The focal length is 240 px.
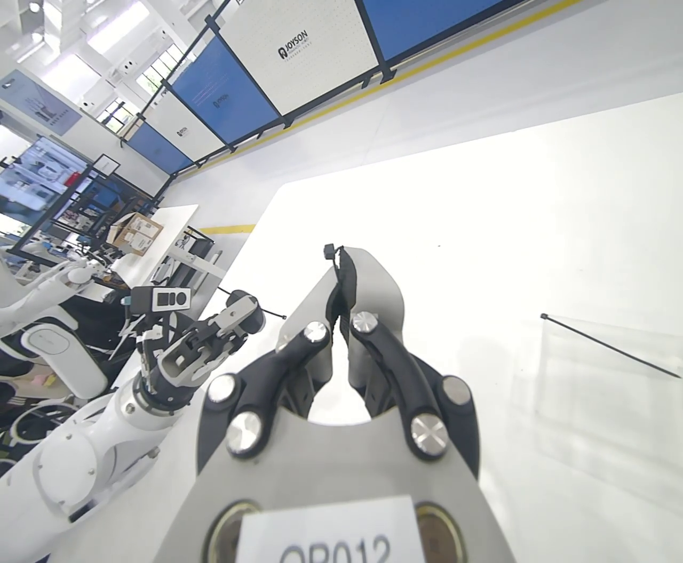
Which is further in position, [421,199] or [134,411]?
[421,199]

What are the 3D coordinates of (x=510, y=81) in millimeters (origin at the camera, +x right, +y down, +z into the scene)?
(846, -1005, 1310)

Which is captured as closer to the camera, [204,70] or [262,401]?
[262,401]

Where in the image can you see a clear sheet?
(587, 383)

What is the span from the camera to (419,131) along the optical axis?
153.1cm

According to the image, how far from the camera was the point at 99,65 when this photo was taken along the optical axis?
357.1cm

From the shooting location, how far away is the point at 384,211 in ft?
1.547

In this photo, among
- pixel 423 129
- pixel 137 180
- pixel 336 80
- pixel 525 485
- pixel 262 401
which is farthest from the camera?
pixel 137 180

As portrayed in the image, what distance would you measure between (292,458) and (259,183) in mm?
2722

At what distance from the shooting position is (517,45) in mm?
1402

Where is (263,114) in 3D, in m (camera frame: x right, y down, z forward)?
(-1.039, -1.652, 2.615)

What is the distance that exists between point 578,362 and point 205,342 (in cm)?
38.3

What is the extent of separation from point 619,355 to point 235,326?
0.389 metres

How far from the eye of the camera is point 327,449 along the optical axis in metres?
0.057

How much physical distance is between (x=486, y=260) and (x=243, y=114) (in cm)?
323.9

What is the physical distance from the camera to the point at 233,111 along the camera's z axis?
2.668 meters

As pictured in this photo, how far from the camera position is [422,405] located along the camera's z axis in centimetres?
6.3

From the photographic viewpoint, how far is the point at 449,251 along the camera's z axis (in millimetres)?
359
